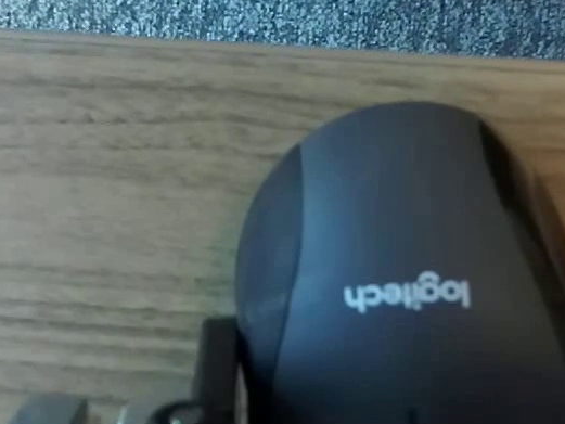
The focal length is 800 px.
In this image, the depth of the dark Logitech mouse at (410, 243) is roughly 13.5 centimetres.
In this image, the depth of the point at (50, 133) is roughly 18.6 centimetres.
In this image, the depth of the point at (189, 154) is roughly 18.0 centimetres.
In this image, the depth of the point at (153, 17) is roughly 94.1 centimetres.
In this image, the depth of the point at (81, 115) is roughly 18.4 centimetres.
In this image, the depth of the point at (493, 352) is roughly 12.9 centimetres.
